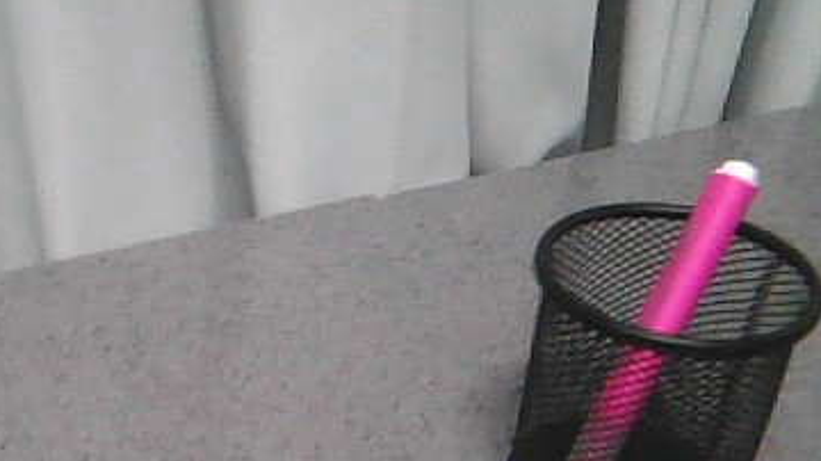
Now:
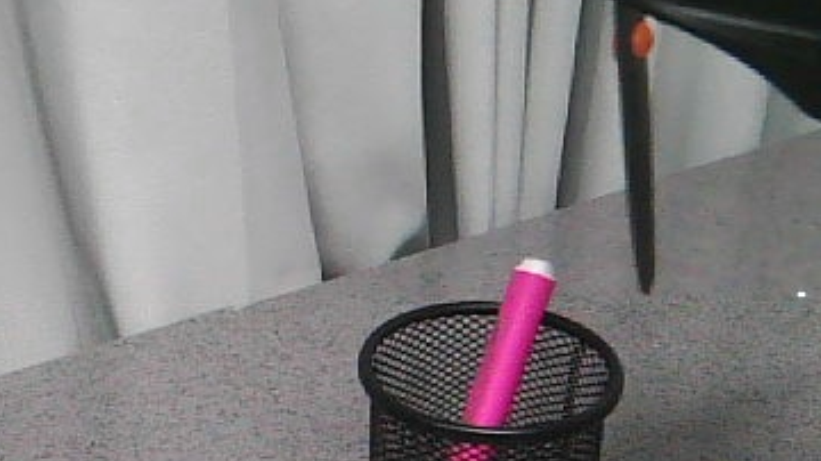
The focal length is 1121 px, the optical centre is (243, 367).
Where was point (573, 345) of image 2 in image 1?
[768, 260]
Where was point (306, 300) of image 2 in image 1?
[453, 194]
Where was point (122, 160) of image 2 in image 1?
[279, 30]
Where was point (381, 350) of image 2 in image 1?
[558, 247]
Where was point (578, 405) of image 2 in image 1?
[763, 324]
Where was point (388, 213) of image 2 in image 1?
[545, 114]
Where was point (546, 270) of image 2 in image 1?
[750, 176]
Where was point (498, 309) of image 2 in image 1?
[689, 213]
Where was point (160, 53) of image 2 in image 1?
out of view
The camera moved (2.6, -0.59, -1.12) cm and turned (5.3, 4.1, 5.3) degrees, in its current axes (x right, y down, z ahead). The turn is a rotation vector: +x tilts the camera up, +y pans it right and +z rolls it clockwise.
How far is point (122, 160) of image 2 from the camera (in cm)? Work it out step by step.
Same point in image 1: (279, 30)
Lens distortion: small
Without the rotation = (279, 30) rotated by (-5.3, -4.1, -5.3) degrees = (173, 142)
Disparity in x = 173 − 122 = 51 px
Pixels from centre = 173 − 243 = -70 px
Depth = (focal length × move right − pixels from centre × move ahead) ÷ disparity = (1121 × 2.6 − (-70) × (-1.12)) ÷ 51 = (2914.6 − 78.4) ÷ 51 = 2836.2 ÷ 51 = 55.6 cm
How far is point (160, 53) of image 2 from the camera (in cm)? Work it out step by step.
Same point in image 1: out of view, so can't triangulate
Estimated depth ≈ 53.8 cm
